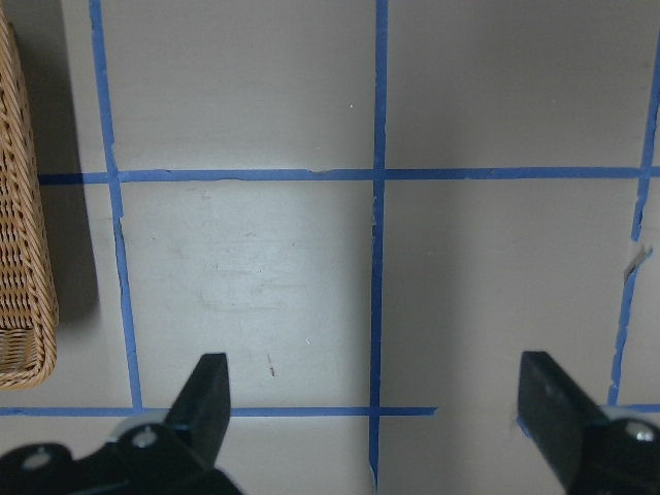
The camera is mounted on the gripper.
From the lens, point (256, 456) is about 0.50 meters away.
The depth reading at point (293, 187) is 0.44 meters.
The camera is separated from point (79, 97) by 0.42 meters.
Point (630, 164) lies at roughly 0.43 meters from the camera.
